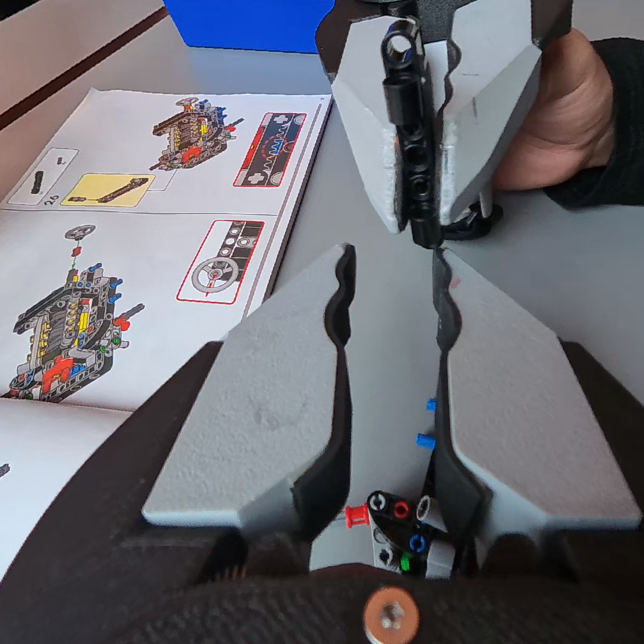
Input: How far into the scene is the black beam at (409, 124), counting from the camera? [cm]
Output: 10.2
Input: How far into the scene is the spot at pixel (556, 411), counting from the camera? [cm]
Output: 7.4
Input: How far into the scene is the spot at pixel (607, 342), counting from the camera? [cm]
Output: 19.5
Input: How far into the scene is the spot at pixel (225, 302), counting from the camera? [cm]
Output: 24.9
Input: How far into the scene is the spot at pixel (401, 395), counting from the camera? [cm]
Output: 20.4
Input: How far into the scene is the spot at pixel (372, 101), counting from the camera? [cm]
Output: 12.6
